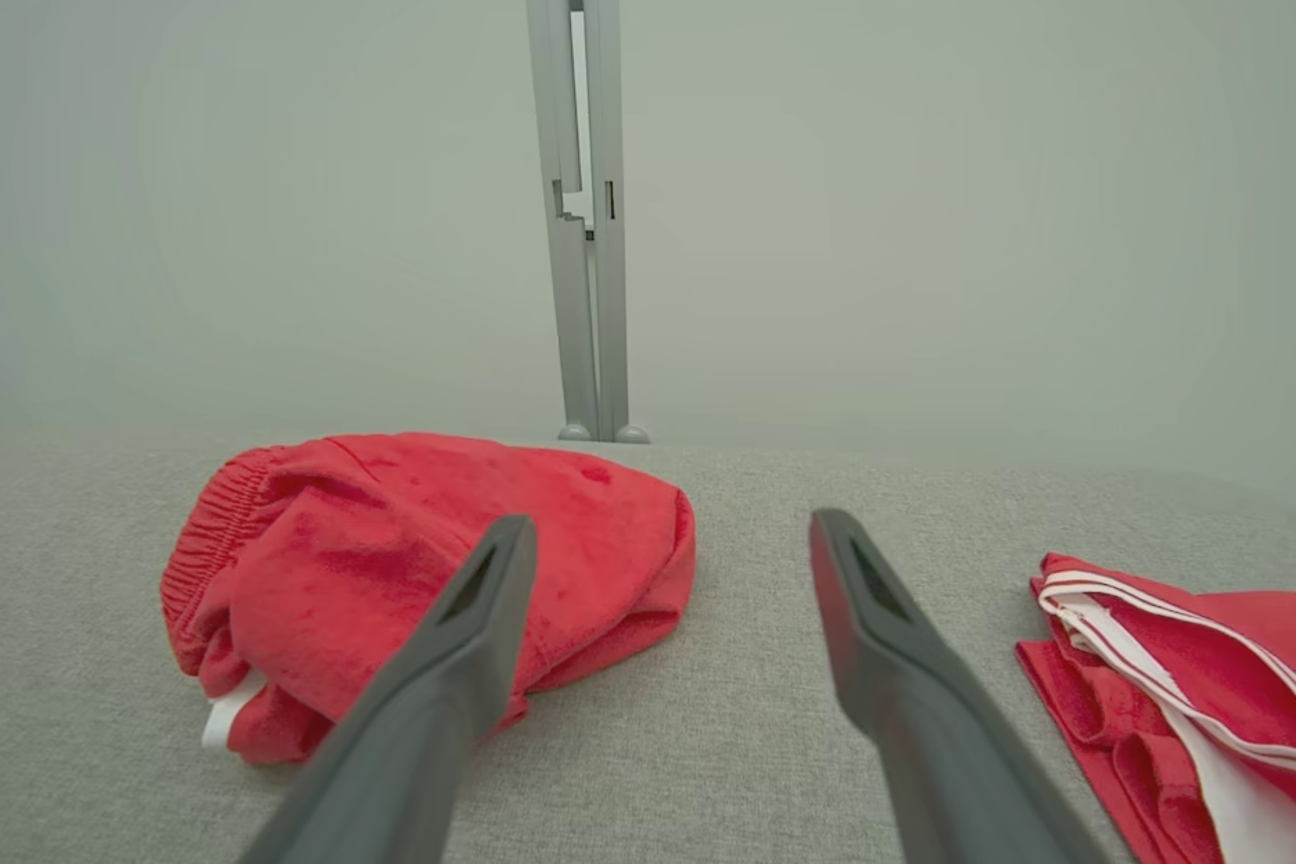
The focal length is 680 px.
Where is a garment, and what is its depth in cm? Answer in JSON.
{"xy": [336, 526], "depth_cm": 21.2}
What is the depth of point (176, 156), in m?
0.710
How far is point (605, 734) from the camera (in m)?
0.255
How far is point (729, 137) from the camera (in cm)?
63.1
